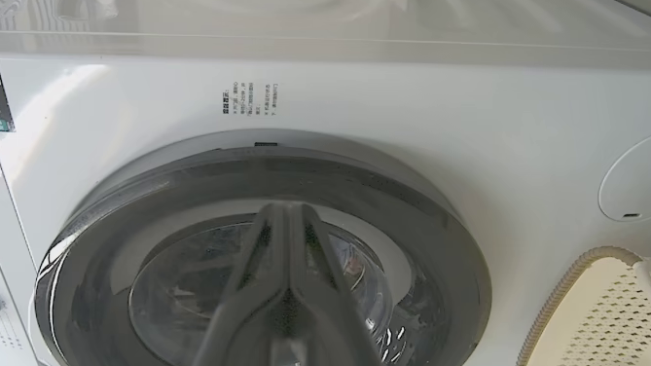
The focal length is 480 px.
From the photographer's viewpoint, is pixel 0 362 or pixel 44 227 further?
pixel 0 362

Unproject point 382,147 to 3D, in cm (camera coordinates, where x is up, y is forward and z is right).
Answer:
(3.1, 41.6, 4.8)

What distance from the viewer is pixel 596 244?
0.52 metres

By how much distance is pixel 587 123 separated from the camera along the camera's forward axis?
422 millimetres

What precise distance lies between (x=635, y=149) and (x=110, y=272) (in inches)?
19.15

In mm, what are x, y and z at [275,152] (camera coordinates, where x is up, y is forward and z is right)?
(24, 368, -38)

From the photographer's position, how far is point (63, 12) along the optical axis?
1.297ft

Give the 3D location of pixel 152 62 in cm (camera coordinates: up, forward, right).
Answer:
(9.1, 34.7, -13.1)

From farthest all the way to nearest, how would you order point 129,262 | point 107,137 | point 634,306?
point 634,306
point 129,262
point 107,137

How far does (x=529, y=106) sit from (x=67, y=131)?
38.0cm

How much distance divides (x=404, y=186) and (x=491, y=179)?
0.11m

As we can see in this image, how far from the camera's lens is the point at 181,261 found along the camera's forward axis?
0.47 metres

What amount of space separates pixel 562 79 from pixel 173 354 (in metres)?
0.50

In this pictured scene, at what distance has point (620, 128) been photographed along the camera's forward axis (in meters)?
0.43

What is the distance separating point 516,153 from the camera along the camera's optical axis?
43.5 centimetres

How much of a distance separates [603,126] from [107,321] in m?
0.50

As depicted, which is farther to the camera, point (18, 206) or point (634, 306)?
point (634, 306)

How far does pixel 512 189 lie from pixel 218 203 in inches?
10.53

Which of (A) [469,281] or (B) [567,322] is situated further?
(B) [567,322]

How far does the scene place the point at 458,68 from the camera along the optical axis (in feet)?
1.24

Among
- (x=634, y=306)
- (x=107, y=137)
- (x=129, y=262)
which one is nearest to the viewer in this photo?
(x=107, y=137)

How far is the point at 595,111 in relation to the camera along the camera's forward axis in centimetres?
41.6

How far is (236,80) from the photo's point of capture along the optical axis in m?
0.36
